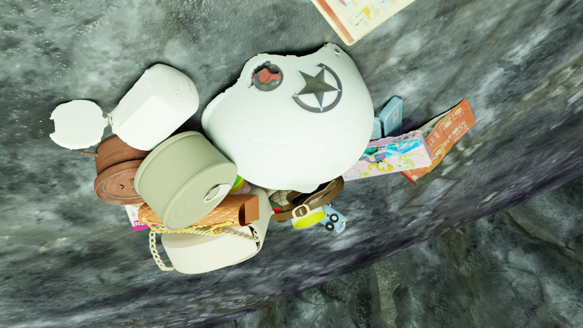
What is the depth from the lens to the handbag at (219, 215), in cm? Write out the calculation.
Opposite edges: (138, 216), (259, 211)
Real span parallel to the image plane ≈ 20.4 cm
Span in the image = √((259 − 138)² + (216 − 211)²) = 121 px
Focal length ≈ 420 px
Distance = focal length × real span ÷ span in the image = 420 × 20.4 ÷ 121 = 70.8 cm
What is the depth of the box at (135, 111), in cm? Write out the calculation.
Opposite edges: (55, 143), (195, 84)
Real span parallel to the image plane ≈ 19.1 cm
Span in the image = √((195 − 55)² + (143 − 84)²) = 152 px
Distance = focal length × real span ÷ span in the image = 420 × 19.1 ÷ 152 = 52.8 cm
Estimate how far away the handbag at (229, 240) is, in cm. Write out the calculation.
Opposite edges: (153, 258), (271, 212)
Real span parallel to the image plane ≈ 25.4 cm
Span in the image = √((271 − 153)² + (258 − 212)²) = 127 px
Distance = focal length × real span ÷ span in the image = 420 × 25.4 ÷ 127 = 84.0 cm
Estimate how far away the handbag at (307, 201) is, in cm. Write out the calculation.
Opposite edges: (273, 208), (342, 187)
Real span parallel to the image plane ≈ 14.6 cm
Span in the image = √((342 − 273)² + (208 − 187)²) = 72 px
Distance = focal length × real span ÷ span in the image = 420 × 14.6 ÷ 72 = 85.2 cm
